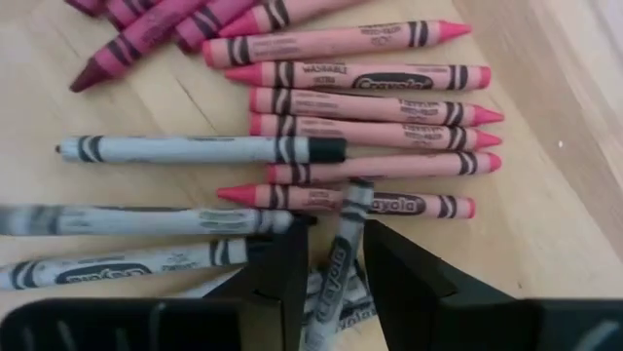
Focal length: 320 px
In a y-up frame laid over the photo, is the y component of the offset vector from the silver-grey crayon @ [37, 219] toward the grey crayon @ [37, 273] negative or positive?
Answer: negative
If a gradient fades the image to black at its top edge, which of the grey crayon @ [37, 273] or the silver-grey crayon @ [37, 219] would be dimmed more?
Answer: the silver-grey crayon
